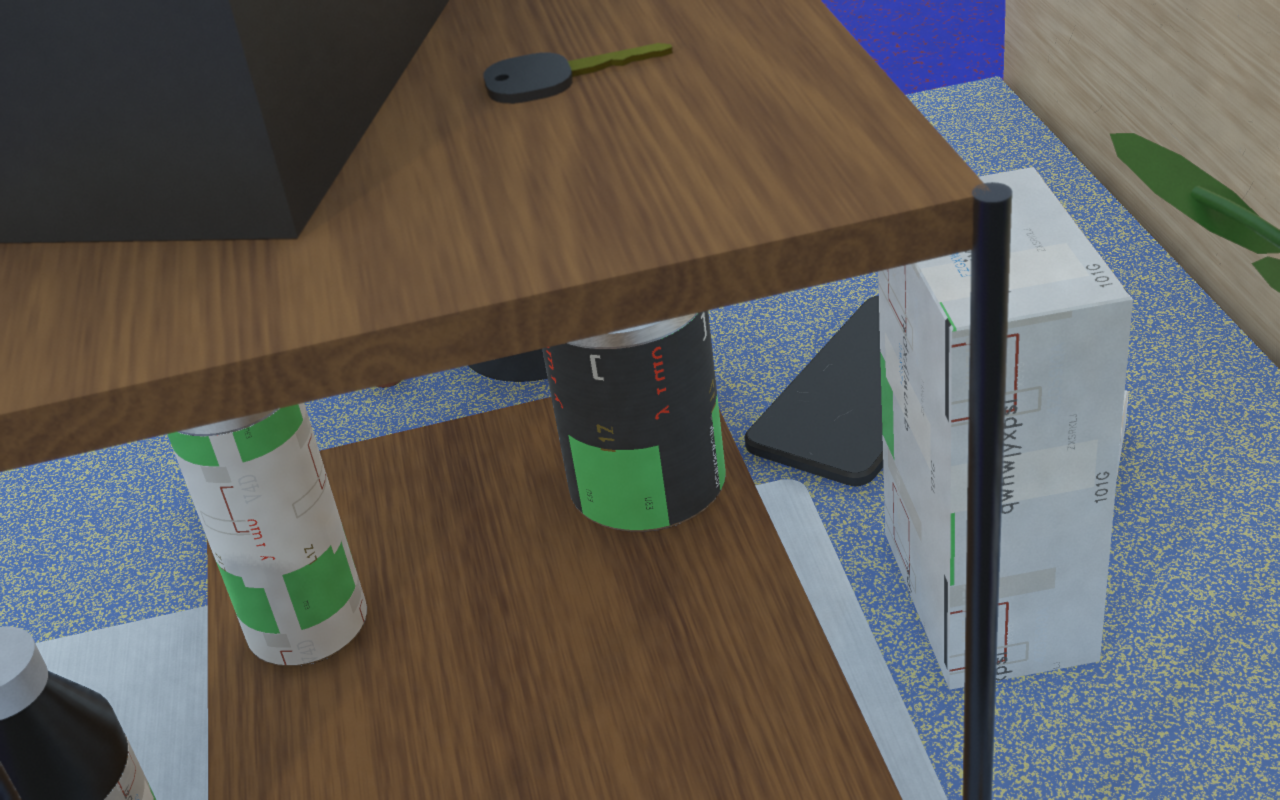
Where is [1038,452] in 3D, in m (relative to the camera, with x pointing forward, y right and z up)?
(0.552, 0.143, -0.019)

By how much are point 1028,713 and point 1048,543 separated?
7.5 centimetres

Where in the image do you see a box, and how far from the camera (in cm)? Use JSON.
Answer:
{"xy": [1041, 437], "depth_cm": 54.8}

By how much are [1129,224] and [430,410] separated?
0.41 m

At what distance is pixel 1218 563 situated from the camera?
0.66m

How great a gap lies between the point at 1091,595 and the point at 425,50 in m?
0.34

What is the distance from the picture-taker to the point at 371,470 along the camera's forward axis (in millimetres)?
757

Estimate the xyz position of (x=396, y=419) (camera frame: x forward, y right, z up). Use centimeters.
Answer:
(81.2, -12.9, -1.0)

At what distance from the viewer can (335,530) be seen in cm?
63.3

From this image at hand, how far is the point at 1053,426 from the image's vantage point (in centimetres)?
54.5

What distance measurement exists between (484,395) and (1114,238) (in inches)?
14.43

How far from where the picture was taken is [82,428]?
12.63 inches

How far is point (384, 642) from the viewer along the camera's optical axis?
66.0 cm

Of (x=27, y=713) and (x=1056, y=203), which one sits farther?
(x=1056, y=203)

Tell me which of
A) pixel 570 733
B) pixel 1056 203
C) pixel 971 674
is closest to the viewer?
pixel 971 674

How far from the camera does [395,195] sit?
370 mm

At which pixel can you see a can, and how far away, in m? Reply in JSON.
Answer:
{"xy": [639, 423], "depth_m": 0.655}

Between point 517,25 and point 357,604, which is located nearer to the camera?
point 517,25

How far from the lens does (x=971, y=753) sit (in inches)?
17.59
